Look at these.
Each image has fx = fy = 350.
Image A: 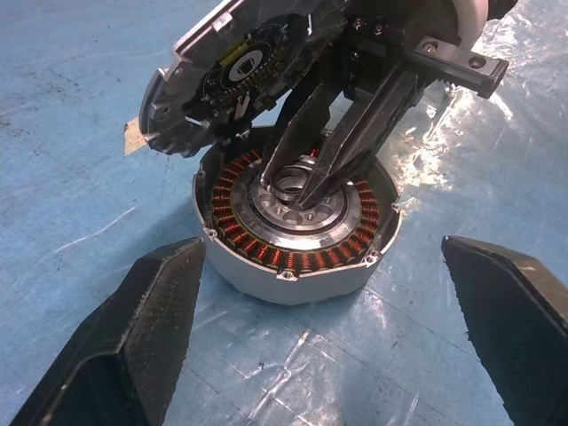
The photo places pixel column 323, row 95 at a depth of 15.3 cm.
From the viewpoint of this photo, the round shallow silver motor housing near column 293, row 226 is 14.1 cm away.
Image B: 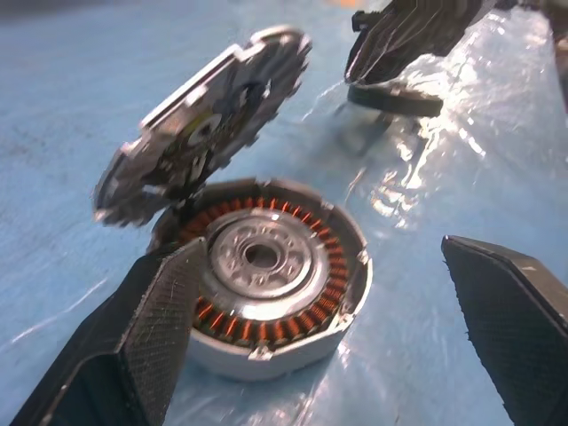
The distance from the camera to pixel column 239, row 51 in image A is 10.6 cm.
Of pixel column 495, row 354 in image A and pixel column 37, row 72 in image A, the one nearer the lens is pixel column 495, row 354 in image A.
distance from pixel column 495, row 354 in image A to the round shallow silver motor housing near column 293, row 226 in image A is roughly 8.1 cm
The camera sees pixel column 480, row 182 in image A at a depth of 22.8 cm.
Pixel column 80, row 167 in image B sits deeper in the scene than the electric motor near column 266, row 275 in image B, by 7.8 cm.
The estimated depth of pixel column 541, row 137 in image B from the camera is 34.3 cm.
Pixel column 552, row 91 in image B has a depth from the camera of 44.1 cm.
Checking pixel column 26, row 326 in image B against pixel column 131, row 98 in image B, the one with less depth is pixel column 26, row 326 in image B.
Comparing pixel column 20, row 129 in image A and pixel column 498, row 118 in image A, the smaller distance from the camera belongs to pixel column 20, row 129 in image A.
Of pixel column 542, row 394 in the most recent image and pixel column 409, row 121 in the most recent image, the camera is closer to pixel column 542, row 394 in the most recent image.
